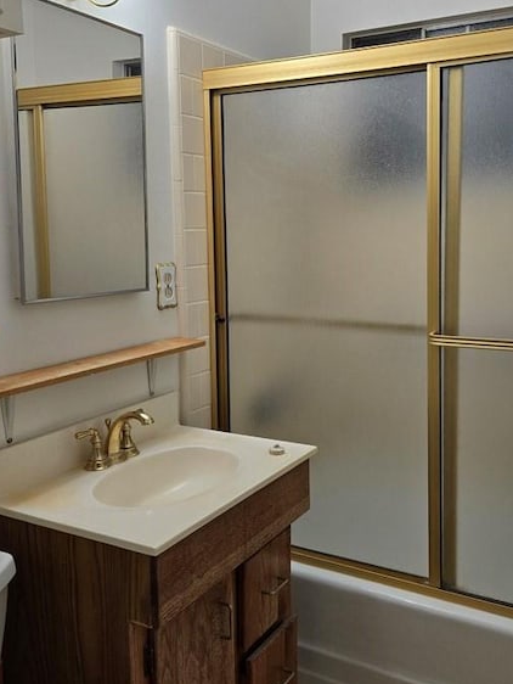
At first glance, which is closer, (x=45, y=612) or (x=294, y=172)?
(x=45, y=612)

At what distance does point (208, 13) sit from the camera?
7.29 feet

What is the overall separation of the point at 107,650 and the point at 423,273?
4.11 ft

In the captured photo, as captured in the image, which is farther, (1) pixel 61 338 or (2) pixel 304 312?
(2) pixel 304 312

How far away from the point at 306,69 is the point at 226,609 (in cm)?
152

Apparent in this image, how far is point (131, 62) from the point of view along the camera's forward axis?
76.2 inches

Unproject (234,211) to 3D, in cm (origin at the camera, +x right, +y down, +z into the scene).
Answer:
(-7, -43, 230)

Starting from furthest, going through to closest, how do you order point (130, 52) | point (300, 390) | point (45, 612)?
point (300, 390) > point (130, 52) > point (45, 612)

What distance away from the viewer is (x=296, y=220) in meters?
2.20

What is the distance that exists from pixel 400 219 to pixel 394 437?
2.16 ft

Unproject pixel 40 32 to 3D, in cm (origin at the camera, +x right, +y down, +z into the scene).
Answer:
(-51, -74, 166)

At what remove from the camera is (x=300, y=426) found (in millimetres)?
2299

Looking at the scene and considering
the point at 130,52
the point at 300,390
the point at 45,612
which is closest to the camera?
the point at 45,612

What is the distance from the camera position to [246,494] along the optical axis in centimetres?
164

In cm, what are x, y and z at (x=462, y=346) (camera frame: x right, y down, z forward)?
(58, 1, 195)

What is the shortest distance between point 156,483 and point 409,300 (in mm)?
883

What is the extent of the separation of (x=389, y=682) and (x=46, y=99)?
73.4 inches

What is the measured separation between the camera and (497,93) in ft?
5.91

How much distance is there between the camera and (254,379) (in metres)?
2.36

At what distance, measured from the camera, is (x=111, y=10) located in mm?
1860

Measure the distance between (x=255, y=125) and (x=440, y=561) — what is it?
4.79 feet

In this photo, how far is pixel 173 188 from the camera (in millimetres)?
2146
